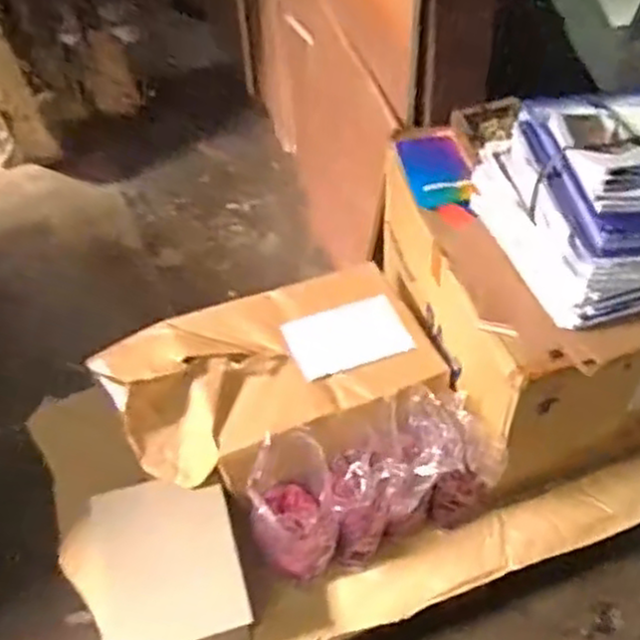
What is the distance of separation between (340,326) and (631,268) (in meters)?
0.58

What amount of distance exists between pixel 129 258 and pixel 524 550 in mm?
1484

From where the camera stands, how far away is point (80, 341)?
2.33 meters

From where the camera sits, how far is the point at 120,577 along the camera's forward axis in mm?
1250

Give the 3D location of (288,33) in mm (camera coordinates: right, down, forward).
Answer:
(-56, -709, 2066)

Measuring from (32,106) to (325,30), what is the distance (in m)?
0.90

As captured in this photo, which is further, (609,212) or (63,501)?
(63,501)

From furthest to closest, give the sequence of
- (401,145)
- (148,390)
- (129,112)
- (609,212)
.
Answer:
1. (129,112)
2. (401,145)
3. (148,390)
4. (609,212)

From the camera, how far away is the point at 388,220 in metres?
1.56

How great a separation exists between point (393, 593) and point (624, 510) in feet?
1.57

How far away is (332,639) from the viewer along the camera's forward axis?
1151 mm

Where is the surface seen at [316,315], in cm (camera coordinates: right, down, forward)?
(0.0, 0.2, 141.6)

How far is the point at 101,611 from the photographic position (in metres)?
1.26

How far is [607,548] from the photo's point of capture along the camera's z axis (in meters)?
1.33

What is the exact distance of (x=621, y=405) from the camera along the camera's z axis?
1.21 meters

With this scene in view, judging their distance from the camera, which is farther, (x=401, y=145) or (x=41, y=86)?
(x=41, y=86)

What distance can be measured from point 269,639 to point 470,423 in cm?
50.4

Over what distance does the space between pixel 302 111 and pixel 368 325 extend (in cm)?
88.6

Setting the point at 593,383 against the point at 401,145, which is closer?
the point at 593,383

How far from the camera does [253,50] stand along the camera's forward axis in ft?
8.01

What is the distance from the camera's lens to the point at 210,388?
127.4cm

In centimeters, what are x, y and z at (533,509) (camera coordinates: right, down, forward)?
(41.4, 36.7, 128.7)

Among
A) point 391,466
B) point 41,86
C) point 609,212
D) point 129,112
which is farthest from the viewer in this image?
point 129,112
